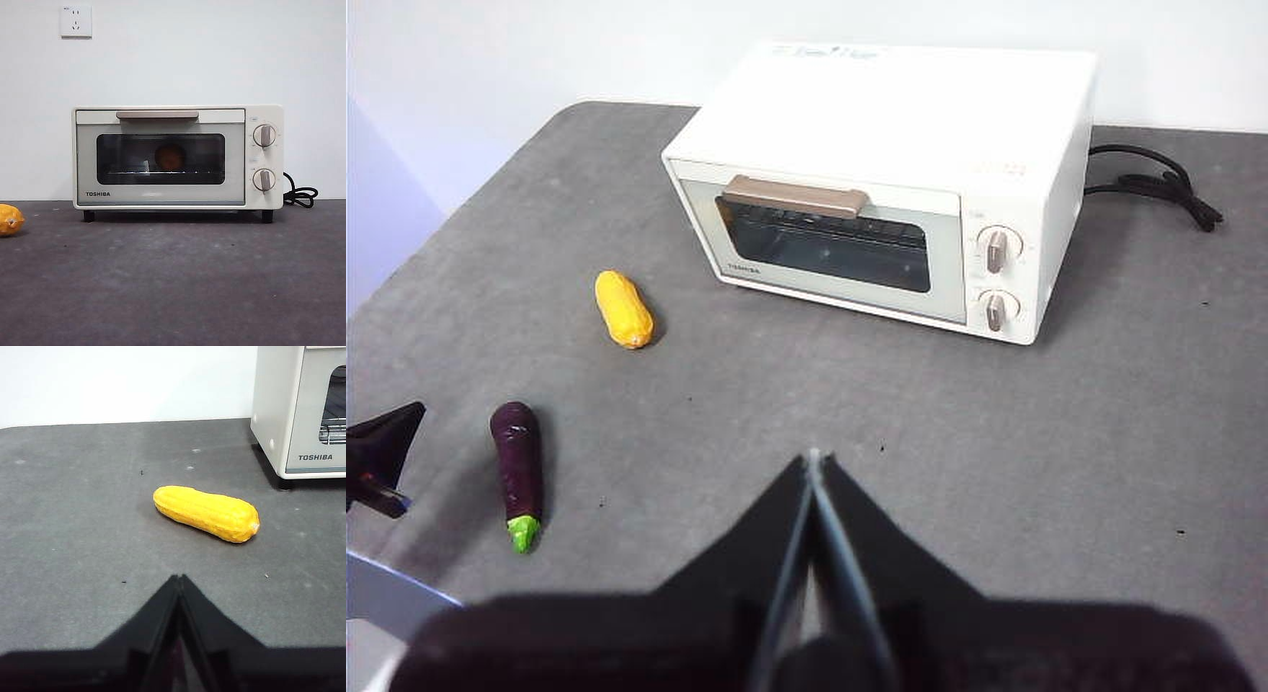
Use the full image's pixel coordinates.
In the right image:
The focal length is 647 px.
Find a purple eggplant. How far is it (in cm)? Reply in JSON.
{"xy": [518, 451], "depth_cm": 64.4}
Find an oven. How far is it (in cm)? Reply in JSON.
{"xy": [888, 180], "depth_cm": 53.3}
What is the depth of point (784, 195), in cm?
56.6
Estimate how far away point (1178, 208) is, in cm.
72.8
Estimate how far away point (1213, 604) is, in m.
0.48
